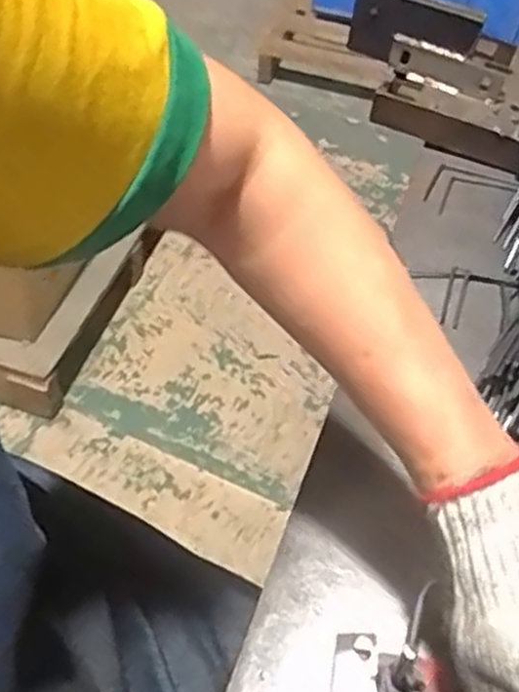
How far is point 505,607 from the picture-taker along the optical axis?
0.332 meters

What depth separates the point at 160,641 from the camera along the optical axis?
19.64 inches

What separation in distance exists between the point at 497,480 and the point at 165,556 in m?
0.289

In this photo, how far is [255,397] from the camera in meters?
1.383

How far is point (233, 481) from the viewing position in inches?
50.26

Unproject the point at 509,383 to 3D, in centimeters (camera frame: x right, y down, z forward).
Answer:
(15.3, 2.0, 46.2)

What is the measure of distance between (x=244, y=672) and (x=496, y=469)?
168 mm

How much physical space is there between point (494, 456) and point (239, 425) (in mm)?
1009

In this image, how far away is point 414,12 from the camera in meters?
0.659

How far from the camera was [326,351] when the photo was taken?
1.166 feet

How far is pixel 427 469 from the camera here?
343 millimetres

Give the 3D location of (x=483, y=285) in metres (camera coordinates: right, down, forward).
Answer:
(0.175, -0.050, 0.583)

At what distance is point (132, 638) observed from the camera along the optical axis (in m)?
0.484

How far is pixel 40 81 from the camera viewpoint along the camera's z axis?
0.239m

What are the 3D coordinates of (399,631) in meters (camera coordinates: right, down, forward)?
(0.074, 0.144, 0.418)
